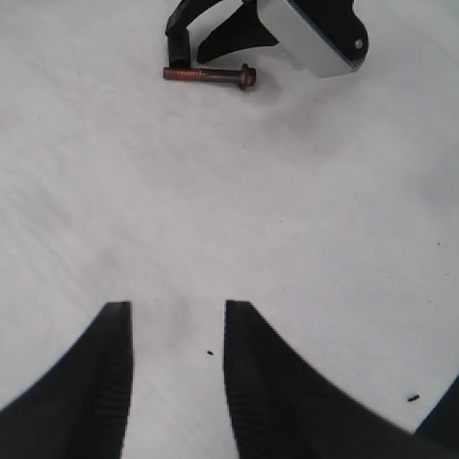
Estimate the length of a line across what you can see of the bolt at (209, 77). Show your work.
Real span ≈ 7.2 cm
Edges: (164, 77), (256, 77)
Span in the image = 256 - 164 = 92 px
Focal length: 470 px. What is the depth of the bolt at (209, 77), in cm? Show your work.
Distance = focal length × real span / span in the image = 470 × 7.2 / 92 = 36.8 cm
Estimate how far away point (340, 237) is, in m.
0.34
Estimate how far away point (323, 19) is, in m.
0.25
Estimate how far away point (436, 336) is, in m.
0.32
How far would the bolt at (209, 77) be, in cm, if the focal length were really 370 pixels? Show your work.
Distance = focal length × real span / span in the image = 370 × 7.2 / 92 = 29.0 cm
